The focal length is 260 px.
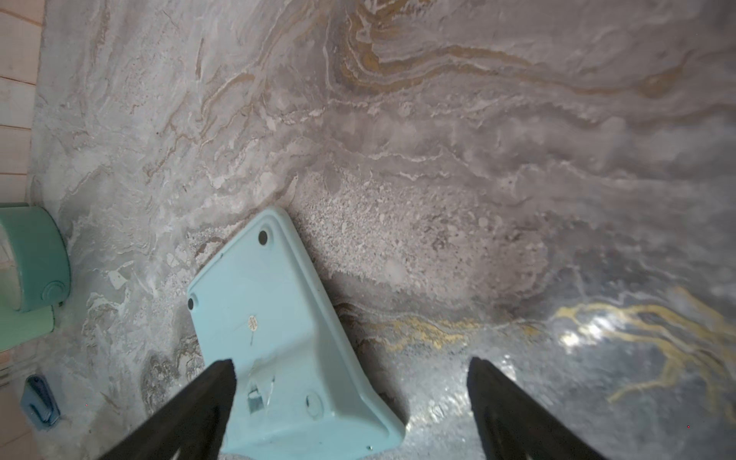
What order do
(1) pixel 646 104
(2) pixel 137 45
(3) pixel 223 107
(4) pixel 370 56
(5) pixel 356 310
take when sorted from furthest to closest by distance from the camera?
(2) pixel 137 45, (3) pixel 223 107, (5) pixel 356 310, (4) pixel 370 56, (1) pixel 646 104

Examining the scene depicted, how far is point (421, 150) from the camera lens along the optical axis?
12.0 cm

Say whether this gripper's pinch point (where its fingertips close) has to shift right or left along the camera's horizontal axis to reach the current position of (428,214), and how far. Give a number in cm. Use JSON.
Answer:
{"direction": "right", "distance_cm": 3.5}

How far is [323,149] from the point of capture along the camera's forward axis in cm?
14.3

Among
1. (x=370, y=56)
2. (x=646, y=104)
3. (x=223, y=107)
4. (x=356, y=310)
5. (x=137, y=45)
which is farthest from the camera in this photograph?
(x=137, y=45)

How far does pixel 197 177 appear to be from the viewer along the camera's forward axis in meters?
0.194

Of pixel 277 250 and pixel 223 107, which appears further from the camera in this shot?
pixel 223 107

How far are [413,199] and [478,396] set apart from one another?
0.078 metres

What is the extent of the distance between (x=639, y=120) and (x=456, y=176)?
60 millimetres

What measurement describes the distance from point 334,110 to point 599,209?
4.79 inches

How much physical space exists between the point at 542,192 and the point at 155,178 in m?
0.269

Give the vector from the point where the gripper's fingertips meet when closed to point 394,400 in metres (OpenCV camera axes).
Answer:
(0.023, 0.041, 0.050)

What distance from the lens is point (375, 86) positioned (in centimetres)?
12.6

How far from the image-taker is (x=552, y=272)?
105mm

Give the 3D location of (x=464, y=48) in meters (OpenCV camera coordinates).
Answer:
(0.047, -0.070, 0.107)

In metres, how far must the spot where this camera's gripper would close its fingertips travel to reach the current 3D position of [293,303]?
0.058

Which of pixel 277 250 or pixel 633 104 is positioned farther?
pixel 277 250

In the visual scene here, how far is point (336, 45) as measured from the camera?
0.430ft

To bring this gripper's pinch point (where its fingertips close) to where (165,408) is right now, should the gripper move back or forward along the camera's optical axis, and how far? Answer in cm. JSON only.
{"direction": "back", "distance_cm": 2.7}

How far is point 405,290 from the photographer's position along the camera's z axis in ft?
0.437

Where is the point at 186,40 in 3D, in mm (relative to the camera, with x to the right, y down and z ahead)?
(-115, -120, 178)

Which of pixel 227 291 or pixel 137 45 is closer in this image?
pixel 227 291

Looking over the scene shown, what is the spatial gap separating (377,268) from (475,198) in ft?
0.191

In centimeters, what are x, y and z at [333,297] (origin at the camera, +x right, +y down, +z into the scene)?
(-1.2, 3.9, 15.3)

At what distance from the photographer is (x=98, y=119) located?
0.246 m

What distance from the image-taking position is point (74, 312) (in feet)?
1.134

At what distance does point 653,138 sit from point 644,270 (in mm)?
43
